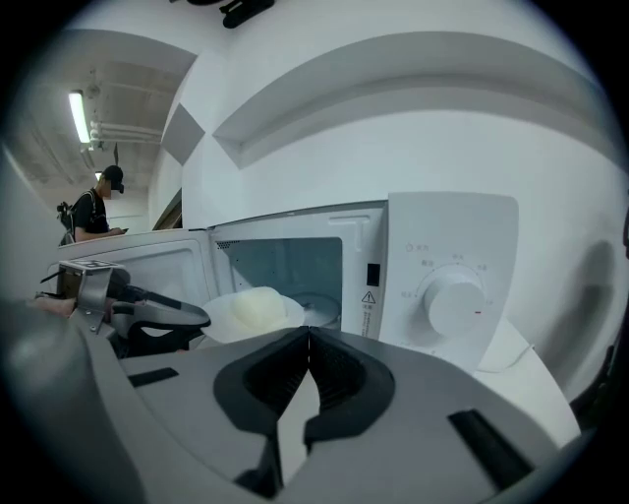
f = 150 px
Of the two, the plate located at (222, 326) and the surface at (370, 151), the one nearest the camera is the plate located at (222, 326).
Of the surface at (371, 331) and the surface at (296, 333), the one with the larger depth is the surface at (371, 331).
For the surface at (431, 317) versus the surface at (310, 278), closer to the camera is the surface at (431, 317).
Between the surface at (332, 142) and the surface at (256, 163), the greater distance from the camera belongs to the surface at (256, 163).
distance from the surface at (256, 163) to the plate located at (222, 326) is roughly 26 in
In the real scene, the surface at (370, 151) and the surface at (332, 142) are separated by 5 in, point to point.
